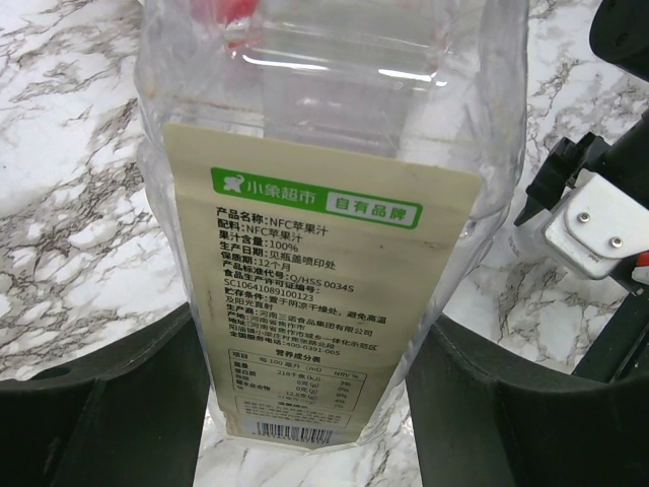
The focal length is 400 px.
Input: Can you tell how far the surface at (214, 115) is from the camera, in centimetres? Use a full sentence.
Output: The depth of the surface at (214, 115) is 6.4cm.
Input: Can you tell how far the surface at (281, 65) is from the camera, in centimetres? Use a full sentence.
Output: The depth of the surface at (281, 65) is 6.5cm.
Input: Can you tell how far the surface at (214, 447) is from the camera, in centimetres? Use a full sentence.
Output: The depth of the surface at (214, 447) is 29.0cm.
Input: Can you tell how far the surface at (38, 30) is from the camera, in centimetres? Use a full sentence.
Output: The depth of the surface at (38, 30) is 41.8cm.
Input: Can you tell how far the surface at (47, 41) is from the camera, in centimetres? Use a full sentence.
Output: The depth of the surface at (47, 41) is 41.5cm.
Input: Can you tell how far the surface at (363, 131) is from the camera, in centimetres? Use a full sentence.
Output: The depth of the surface at (363, 131) is 6.4cm.
